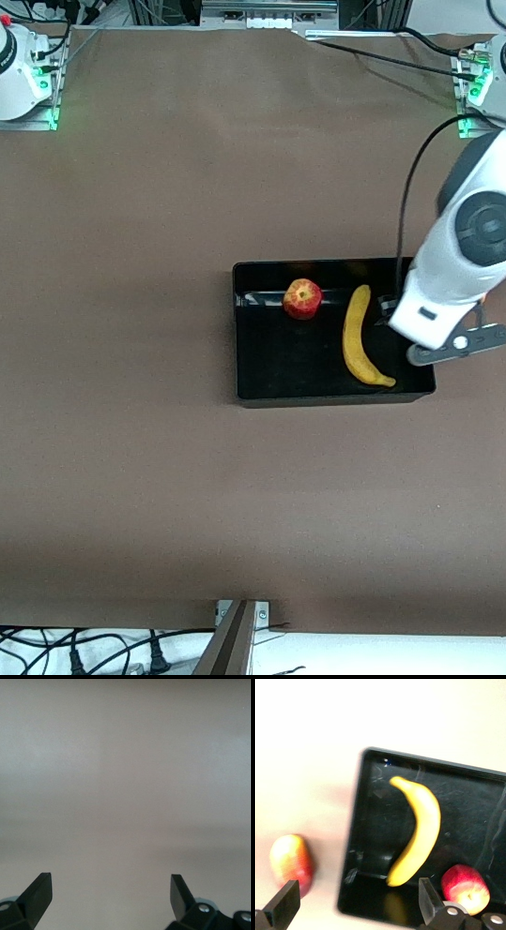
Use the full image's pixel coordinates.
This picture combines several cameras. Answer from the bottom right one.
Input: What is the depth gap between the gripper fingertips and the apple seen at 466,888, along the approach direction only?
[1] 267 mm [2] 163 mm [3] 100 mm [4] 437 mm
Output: 2
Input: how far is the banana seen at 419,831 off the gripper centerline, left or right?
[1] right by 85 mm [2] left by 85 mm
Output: 1
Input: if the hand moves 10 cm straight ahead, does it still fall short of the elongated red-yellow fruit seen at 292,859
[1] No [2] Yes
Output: 2
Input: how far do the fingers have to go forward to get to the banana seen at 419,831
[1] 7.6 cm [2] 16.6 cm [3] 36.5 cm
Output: 2
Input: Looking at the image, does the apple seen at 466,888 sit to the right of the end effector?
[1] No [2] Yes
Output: 2
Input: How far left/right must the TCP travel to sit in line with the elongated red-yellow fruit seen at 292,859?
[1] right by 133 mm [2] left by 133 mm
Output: 2
